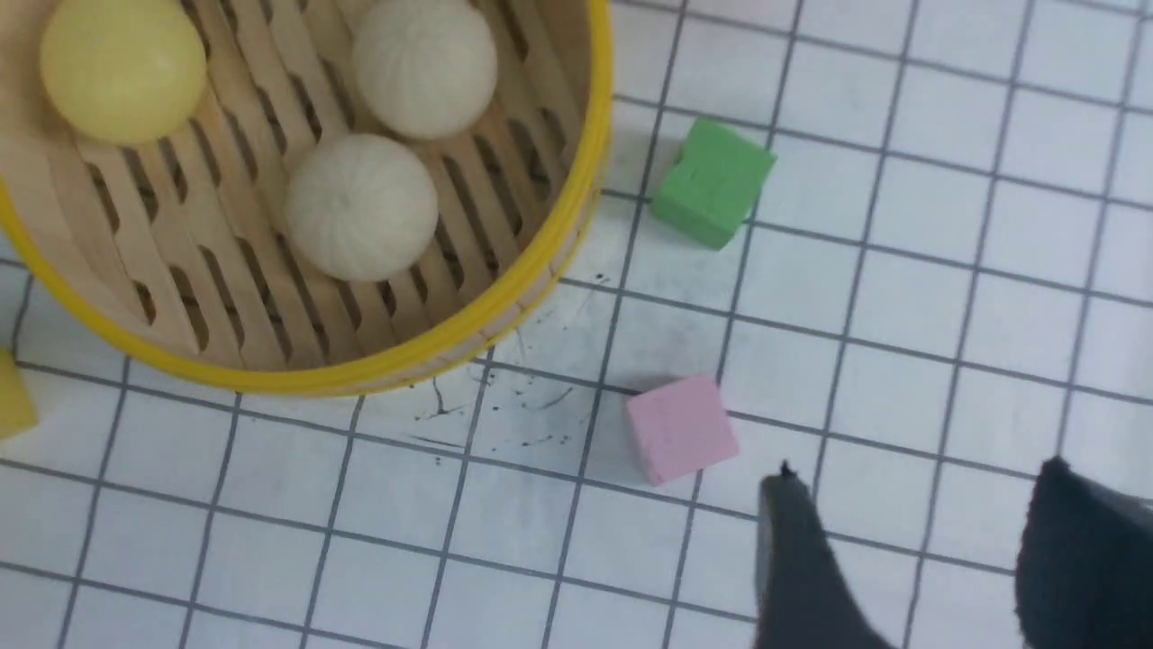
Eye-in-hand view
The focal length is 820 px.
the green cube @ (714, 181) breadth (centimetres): 3.3
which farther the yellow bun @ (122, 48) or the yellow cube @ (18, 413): yellow cube
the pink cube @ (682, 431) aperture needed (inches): 1.4
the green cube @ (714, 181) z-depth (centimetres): 31.2
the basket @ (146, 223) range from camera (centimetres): 31.5
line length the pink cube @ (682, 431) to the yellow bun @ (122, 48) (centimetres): 23.9
